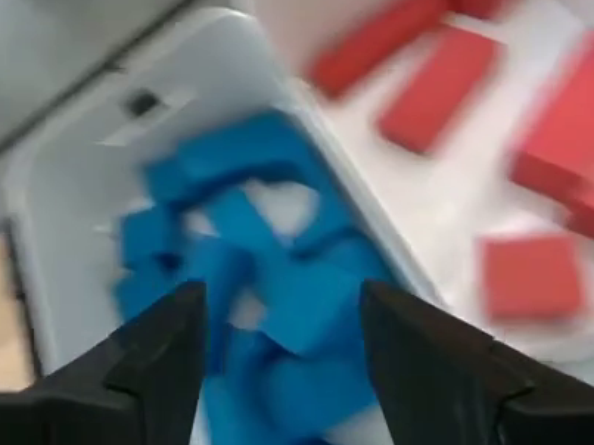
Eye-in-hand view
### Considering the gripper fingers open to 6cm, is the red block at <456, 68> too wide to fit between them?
no

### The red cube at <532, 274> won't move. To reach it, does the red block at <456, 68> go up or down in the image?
down

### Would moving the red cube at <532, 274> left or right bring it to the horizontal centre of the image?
left

